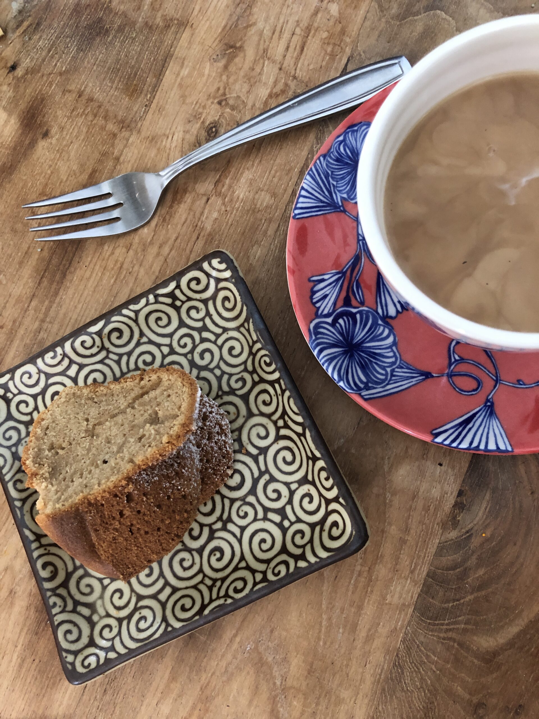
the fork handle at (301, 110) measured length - 11.7 cm.
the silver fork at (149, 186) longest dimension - 18.1 cm.
